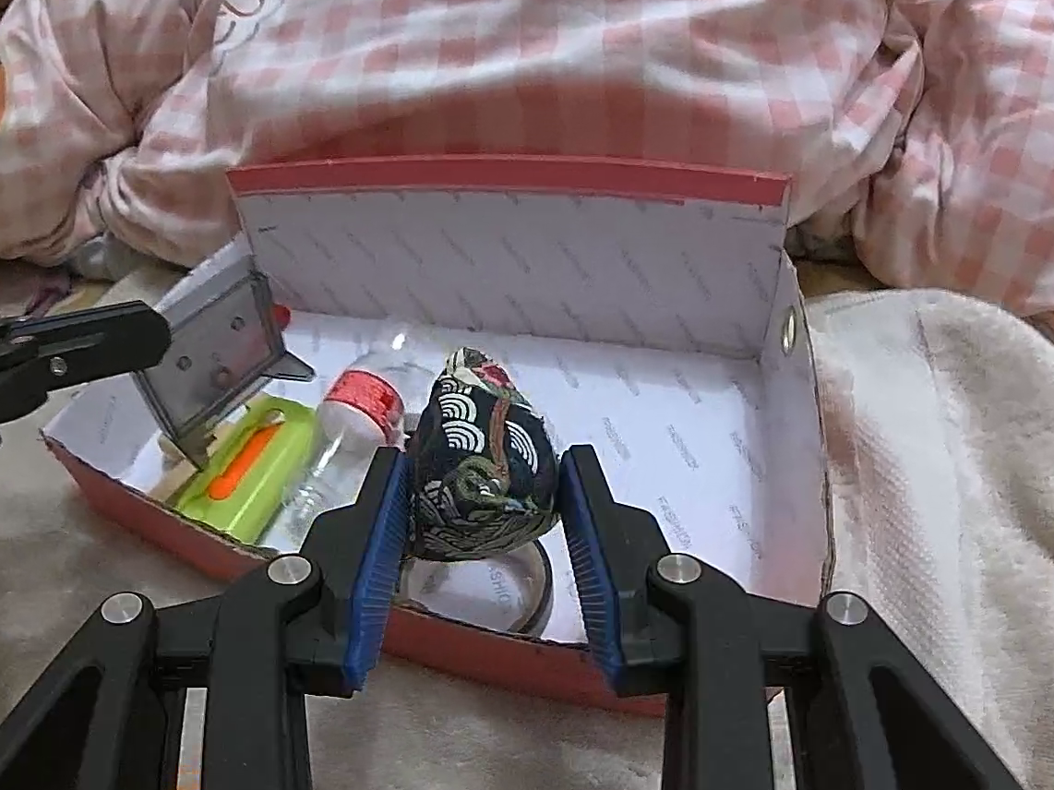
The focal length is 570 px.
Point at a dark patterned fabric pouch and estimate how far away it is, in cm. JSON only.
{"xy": [482, 457], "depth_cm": 10.4}
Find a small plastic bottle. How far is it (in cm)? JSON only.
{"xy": [340, 424], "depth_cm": 20.5}
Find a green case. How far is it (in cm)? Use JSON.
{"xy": [247, 467], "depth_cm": 20.2}
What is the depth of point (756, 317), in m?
0.228
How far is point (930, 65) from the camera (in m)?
0.259
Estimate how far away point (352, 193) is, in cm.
26.1
